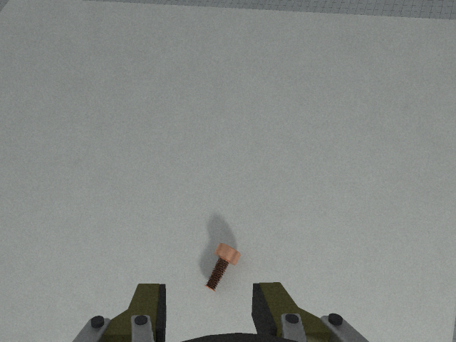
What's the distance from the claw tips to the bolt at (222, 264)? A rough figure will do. about 172mm
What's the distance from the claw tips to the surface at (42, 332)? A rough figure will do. about 277mm
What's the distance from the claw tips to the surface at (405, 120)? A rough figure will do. about 307mm
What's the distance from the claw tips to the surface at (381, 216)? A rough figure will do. about 234mm
